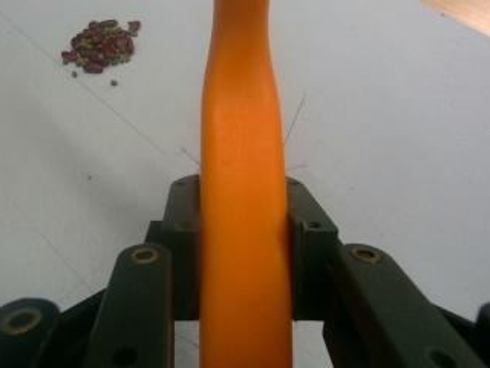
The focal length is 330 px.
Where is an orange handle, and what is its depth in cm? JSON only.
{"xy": [244, 253], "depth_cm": 7.9}
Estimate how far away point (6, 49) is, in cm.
26.8
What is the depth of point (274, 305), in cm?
7.6
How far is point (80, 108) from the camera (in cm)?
24.6
